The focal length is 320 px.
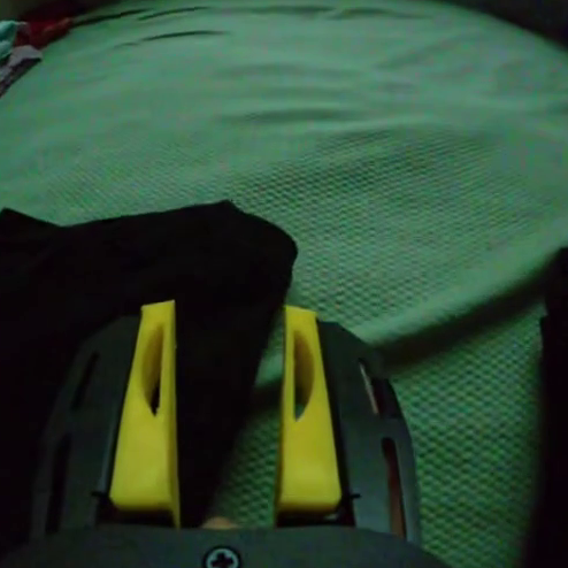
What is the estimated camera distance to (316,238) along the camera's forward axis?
0.892ft

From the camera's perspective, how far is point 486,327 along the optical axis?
0.23m

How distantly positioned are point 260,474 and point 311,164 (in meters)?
0.28

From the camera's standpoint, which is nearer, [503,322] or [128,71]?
[503,322]

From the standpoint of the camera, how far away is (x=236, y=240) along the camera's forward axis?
25.9 centimetres

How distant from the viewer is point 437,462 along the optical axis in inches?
7.42

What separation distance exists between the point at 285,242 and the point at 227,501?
0.650 feet

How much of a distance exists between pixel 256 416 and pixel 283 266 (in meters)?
0.11

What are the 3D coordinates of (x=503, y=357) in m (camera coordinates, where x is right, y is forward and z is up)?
(0.173, 0.220, -0.051)

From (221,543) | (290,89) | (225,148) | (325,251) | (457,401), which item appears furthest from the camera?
(290,89)

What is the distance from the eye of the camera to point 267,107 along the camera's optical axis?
371mm

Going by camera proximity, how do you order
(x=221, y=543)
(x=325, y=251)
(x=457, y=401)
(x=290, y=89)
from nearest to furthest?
(x=221, y=543), (x=457, y=401), (x=325, y=251), (x=290, y=89)

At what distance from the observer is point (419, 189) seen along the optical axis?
0.30 metres

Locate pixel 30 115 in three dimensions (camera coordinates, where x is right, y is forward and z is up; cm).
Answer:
(-45.0, 43.9, 33.3)

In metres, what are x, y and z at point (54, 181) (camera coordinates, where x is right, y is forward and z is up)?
(-0.270, 0.319, 0.134)

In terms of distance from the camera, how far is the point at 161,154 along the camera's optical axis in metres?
0.33

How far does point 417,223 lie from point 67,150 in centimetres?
43.0

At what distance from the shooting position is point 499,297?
0.23m

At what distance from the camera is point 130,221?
26.9 centimetres

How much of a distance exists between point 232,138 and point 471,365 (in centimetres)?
31.6

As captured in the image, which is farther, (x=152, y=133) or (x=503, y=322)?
(x=152, y=133)

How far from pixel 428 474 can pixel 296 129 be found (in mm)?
348

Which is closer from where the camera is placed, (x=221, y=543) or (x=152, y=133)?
(x=221, y=543)
